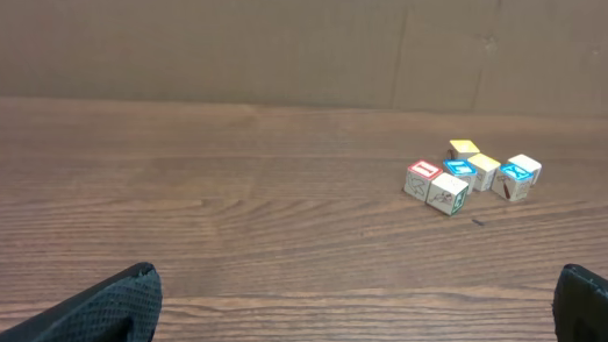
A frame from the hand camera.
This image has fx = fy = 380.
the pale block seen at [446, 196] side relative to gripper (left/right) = right
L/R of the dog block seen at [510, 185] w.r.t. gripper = right
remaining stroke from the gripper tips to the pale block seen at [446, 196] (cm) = 26.3
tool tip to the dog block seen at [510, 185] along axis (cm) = 29.9
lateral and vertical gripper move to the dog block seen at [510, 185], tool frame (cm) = 18.2 right, 15.2 down
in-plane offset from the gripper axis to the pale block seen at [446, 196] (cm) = 10.0 right, 14.3 down
